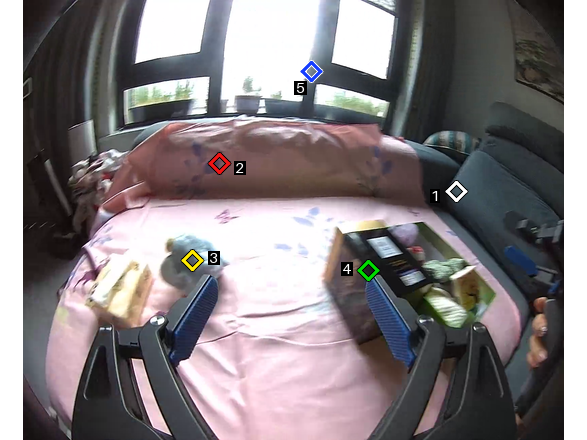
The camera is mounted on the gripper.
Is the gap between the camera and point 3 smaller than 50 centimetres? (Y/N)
Y
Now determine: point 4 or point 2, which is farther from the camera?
point 2
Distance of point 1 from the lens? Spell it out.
seventy centimetres
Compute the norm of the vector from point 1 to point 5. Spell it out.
one hundred three centimetres
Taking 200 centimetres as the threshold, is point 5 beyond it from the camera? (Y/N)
N
